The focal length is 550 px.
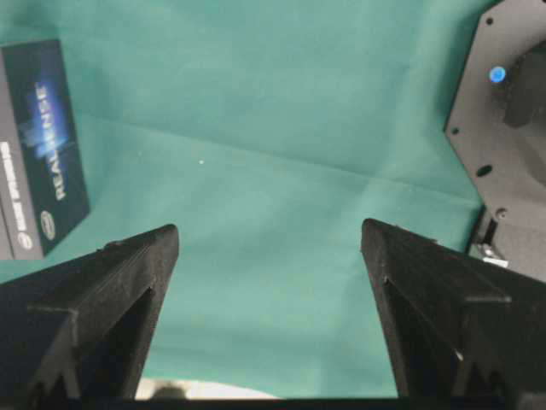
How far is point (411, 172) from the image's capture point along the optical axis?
0.441 m

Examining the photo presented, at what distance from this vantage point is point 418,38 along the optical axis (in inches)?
15.85

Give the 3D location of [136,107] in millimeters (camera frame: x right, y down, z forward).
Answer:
(-105, -84, 438)

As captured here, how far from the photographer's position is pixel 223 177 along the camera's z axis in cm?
45.3

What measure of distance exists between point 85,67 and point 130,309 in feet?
1.138

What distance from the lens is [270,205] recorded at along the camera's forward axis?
45.9 centimetres

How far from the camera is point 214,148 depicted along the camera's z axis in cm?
44.5

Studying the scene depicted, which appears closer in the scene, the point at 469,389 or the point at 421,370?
the point at 469,389

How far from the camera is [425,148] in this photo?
1.422 feet

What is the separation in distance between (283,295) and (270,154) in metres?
0.128

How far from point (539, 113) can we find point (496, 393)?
364mm

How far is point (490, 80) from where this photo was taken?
391mm

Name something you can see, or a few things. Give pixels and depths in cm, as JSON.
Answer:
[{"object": "black base plate", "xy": [501, 111], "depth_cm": 39.7}]

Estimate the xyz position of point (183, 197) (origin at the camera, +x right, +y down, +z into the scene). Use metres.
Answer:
(-0.071, -0.013, 0.461)

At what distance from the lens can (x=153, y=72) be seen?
428 millimetres

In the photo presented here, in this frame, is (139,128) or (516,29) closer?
(516,29)

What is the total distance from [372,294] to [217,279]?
13.5 cm

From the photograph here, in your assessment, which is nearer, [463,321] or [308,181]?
[463,321]
